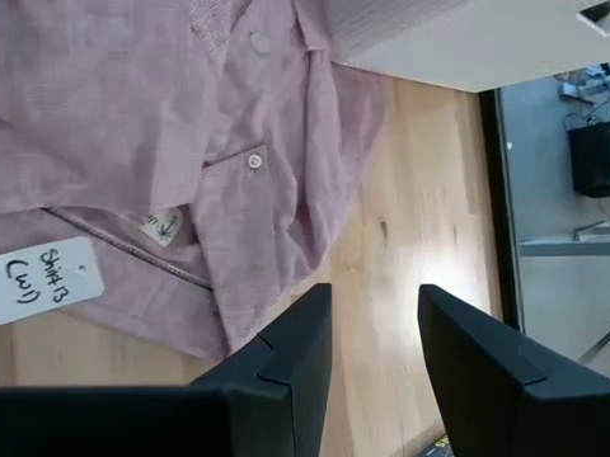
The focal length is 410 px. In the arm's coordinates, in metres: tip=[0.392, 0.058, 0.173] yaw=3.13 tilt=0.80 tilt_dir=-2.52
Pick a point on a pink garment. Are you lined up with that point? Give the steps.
Pink garment: at (107, 103)
Where the gripper would land if it went straight down: (160, 277)
Gap right in the picture ~ -0.043 m
Gap up in the picture ~ 0.084 m
Picture right, in the arm's axes = (cos(yaw), sin(yaw)) = (cos(3.13), sin(3.13)) = (-1.000, 0.012)
Picture up, in the arm's axes = (-sin(yaw), cos(yaw)) = (-0.012, -1.000)
Move = gap right * picture right + gap up * picture up = -0.043 * (-1.000, 0.012) + 0.084 * (-0.012, -1.000) = (0.042, -0.085) m
New position = tip + move = (0.392, 0.058) + (0.042, -0.085) = (0.434, -0.027) m
Distance to move = sqrt(0.042**2 + (-0.085)**2) = 0.095 m
Lined up (within 0.02 m)? 0.095 >= 0.02, so no
